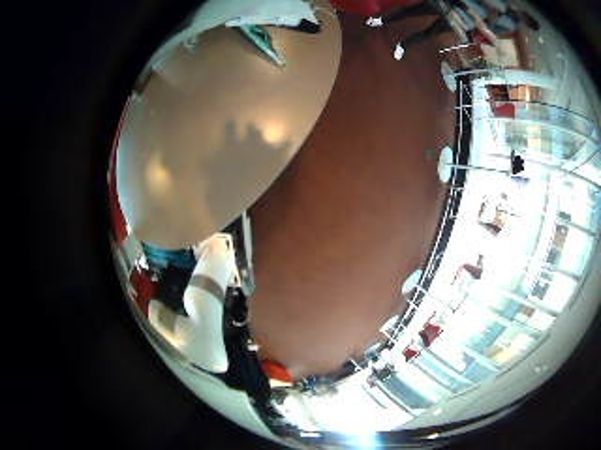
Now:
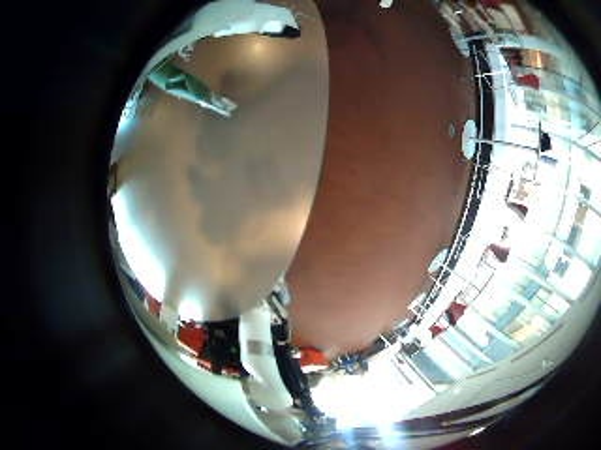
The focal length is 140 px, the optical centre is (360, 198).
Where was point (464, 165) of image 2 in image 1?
[440, 188]
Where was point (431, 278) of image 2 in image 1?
[404, 299]
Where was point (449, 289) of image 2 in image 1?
[423, 310]
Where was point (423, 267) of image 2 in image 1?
[396, 287]
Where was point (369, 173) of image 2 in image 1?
[350, 179]
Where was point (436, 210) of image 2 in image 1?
[411, 228]
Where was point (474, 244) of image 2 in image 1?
[448, 263]
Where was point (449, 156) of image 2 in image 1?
[426, 178]
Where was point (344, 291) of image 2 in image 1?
[314, 301]
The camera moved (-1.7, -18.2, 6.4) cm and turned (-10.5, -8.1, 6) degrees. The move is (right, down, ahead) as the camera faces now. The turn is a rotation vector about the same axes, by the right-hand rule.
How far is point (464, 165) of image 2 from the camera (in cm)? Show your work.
In image 1: (440, 188)
Lens distortion: too large to triangulate
Depth ≈ 180.5 cm
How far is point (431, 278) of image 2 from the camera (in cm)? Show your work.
In image 1: (404, 299)
Lens distortion: too large to triangulate
Depth ≈ 263.1 cm
